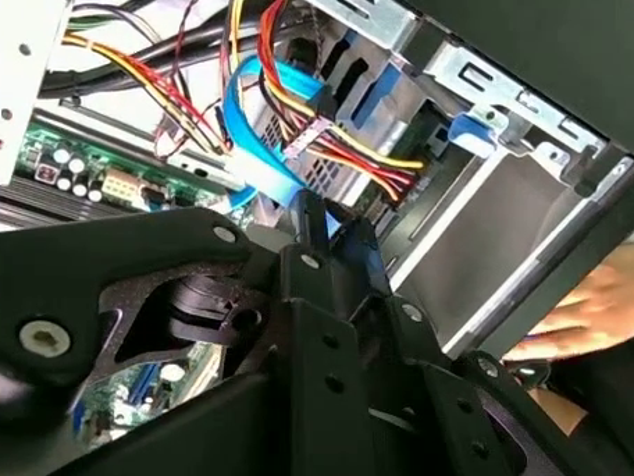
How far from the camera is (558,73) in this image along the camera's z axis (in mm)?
180

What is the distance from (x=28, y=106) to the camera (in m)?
0.15

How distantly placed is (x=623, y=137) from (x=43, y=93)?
0.781 ft

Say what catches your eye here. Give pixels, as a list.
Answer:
- thin blue cable (241, 123)

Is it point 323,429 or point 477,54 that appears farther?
point 477,54

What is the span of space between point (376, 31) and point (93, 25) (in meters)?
0.18

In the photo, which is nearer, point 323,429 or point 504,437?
point 323,429

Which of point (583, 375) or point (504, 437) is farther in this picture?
point (583, 375)

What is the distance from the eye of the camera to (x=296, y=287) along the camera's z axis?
0.11 m

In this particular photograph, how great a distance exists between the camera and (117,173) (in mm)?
324

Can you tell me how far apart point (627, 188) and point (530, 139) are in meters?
0.04

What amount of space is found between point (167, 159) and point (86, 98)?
0.06m

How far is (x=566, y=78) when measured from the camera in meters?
0.18

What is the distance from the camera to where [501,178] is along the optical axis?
29.3 centimetres

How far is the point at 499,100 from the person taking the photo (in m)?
0.19

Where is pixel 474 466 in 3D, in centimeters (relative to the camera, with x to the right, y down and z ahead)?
(2.3, 3.4, 8.0)

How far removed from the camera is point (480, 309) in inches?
9.77

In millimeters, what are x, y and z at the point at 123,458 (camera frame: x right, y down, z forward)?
(-23, 26, 63)
